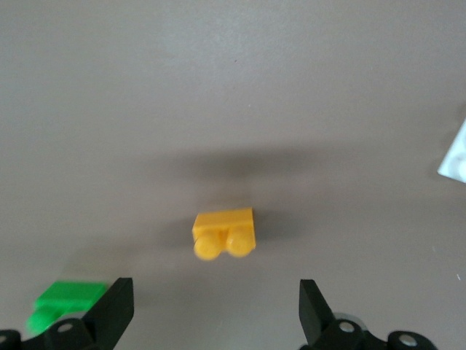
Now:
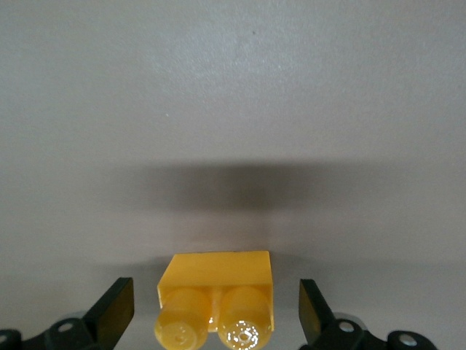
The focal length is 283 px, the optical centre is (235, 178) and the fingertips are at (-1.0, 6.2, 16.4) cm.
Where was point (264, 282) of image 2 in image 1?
[249, 222]
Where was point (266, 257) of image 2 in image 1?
[250, 211]
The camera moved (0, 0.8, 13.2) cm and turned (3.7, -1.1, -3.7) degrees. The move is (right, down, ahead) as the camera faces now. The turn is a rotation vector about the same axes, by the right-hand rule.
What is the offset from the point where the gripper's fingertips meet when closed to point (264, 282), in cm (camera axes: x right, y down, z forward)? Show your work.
In image 1: (249, 222)
Lens distortion: small
Without the rotation = (249, 222) rotated by (-3.7, 1.1, 3.7) degrees = (251, 242)
Disparity in y = 242 − 282 = -40 px
Pixels from centre = 242 − 178 = 64 px
Depth = (focal length × move down − pixels from centre × move ahead) ÷ disparity = (283 × 0.8 − 64 × 13.2) ÷ (-40) = (226.4 − 844.8) ÷ (-40) = -618.4 ÷ (-40) = 15.5 cm
Right of the camera = (x − centre x) × depth ÷ focal length = (264 − 235) × 15.5 ÷ 283 = 1.6 cm
Down from the camera = (y − centre y) × depth ÷ focal length = (282 − 178) × 15.5 ÷ 283 = 5.7 cm
Offset = (right, down, depth) − fingertips = (1.6, 5.7, 15.5) − (-1.0, 6.2, 16.4) = (2.6, -0.5, -0.9) cm
Would the fingertips close on that exact spot? maybe
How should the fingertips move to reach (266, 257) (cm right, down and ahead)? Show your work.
In image 1: (250, 211)
Lens distortion: small
Without the rotation = (250, 211) rotated by (-3.7, 1.1, 3.7) degrees = (253, 231)
Disparity in y = 231 − 257 = -26 px
Pixels from centre = 231 − 178 = 53 px
Depth = (focal length × move down − pixels from centre × move ahead) ÷ disparity = (283 × 0.8 − 53 × 13.2) ÷ (-26) = (226.4 − 699.6) ÷ (-26) = -473.2 ÷ (-26) = 18.2 cm
Right of the camera = (x − centre x) × depth ÷ focal length = (266 − 235) × 18.2 ÷ 283 = 2.0 cm
Down from the camera = (y − centre y) × depth ÷ focal length = (257 − 178) × 18.2 ÷ 283 = 5.1 cm
Offset = (right, down, depth) − fingertips = (2.0, 5.1, 18.2) − (-1.0, 6.2, 16.4) = (3.0, -1.1, 1.8) cm
Would the fingertips close on that exact spot? no
